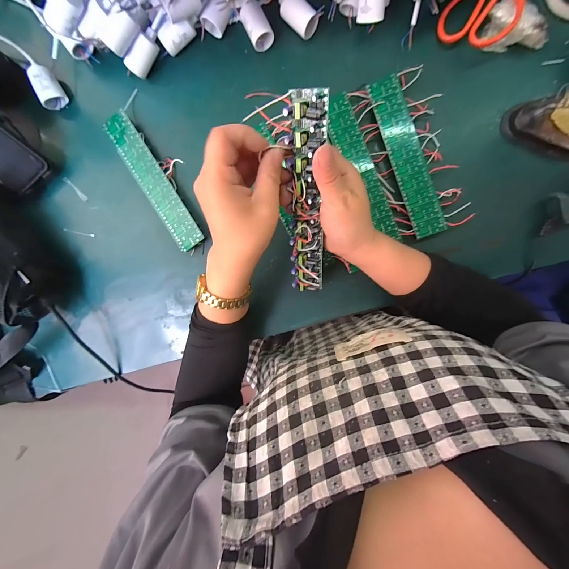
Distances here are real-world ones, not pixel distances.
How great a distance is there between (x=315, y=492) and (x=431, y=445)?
71 mm

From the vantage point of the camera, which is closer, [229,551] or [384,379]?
[229,551]

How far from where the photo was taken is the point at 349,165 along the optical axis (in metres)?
0.24

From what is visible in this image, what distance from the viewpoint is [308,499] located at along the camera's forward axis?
0.15 meters

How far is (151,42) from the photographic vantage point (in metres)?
0.33

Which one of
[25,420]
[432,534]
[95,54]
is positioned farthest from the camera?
[25,420]

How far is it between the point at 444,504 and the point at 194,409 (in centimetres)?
24.7

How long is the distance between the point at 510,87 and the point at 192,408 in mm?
563

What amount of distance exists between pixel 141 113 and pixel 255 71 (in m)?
0.17

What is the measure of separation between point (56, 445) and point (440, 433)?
66.2 centimetres

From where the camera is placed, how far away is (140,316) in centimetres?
37.6

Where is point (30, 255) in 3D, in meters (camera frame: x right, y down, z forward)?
(-0.332, -0.038, 0.339)

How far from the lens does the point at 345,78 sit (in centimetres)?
33.9

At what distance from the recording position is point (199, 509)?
0.18 metres

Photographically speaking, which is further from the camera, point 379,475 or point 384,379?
point 384,379

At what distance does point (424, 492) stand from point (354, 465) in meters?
0.04

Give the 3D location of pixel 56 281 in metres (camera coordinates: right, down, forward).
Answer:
(-0.322, -0.004, 0.366)

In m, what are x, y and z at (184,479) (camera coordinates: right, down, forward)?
(-0.084, 0.164, 0.217)

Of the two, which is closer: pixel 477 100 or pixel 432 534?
pixel 432 534

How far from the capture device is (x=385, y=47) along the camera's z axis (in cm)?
33.1

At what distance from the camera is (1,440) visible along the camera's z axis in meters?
0.41

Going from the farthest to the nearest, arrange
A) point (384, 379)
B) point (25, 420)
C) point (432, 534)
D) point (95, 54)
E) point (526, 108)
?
point (25, 420) > point (95, 54) > point (526, 108) > point (384, 379) > point (432, 534)

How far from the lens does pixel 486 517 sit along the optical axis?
0.424 feet
